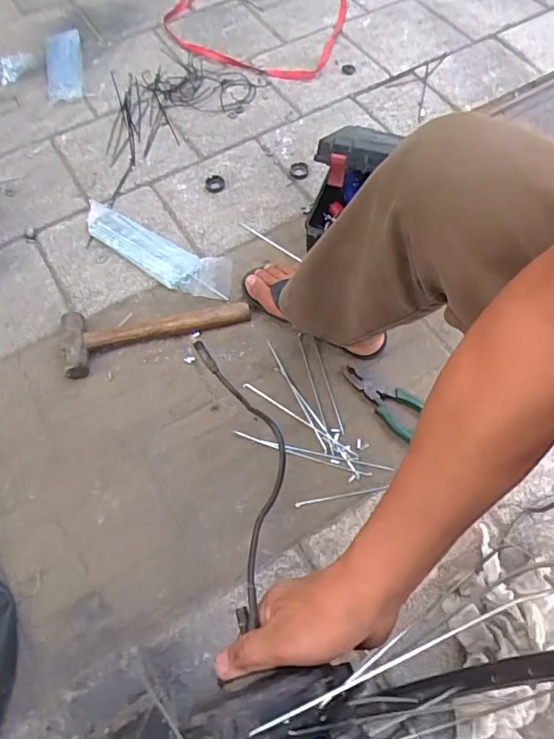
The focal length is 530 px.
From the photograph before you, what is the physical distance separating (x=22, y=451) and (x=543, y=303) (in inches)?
29.20

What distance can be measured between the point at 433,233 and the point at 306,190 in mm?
661

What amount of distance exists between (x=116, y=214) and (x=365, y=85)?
62.7cm

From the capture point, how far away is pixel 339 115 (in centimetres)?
110.7

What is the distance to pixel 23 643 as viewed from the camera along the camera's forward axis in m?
0.68

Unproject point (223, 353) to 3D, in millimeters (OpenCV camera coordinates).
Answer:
(-88, -26, 863)

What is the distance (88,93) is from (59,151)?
0.18m

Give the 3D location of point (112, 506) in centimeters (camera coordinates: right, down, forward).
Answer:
(-23.7, 19.6, 76.0)

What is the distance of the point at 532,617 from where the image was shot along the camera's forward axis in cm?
66.3

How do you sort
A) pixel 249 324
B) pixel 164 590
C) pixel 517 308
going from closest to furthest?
1. pixel 517 308
2. pixel 164 590
3. pixel 249 324

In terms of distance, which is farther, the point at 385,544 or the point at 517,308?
the point at 385,544

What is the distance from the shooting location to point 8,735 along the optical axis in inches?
24.76

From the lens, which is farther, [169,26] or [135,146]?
[169,26]

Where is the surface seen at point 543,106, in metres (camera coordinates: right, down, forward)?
(0.586, -0.577, 1.158)

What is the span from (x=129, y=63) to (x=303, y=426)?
0.92m

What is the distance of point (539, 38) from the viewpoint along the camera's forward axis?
1.25 metres

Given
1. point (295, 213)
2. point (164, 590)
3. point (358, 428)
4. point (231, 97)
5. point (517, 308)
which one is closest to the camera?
point (517, 308)

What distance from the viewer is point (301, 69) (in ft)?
3.79

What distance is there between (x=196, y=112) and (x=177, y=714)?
1058 millimetres

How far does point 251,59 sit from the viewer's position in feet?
3.85

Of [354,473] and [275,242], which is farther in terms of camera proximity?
[275,242]

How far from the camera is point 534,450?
36.3 centimetres

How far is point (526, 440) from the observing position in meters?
0.35
